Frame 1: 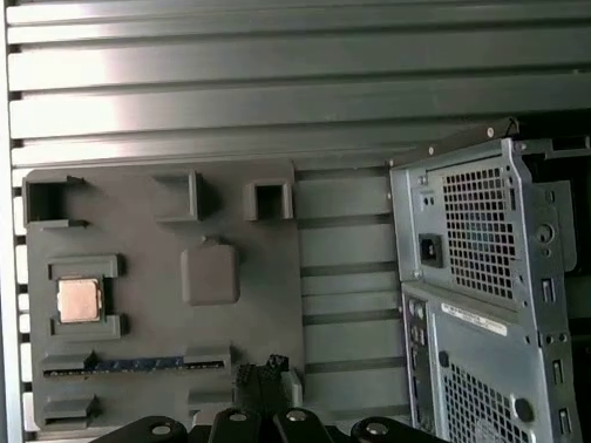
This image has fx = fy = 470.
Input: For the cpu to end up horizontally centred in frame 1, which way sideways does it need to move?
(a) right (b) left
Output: a
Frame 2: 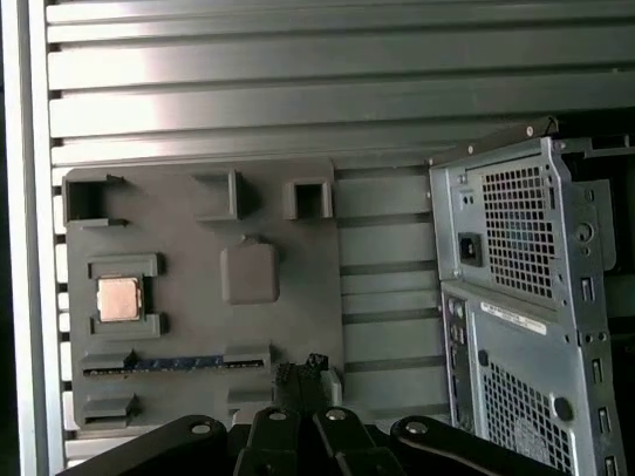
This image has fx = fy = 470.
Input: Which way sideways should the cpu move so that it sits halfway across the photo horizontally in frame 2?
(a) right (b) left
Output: a
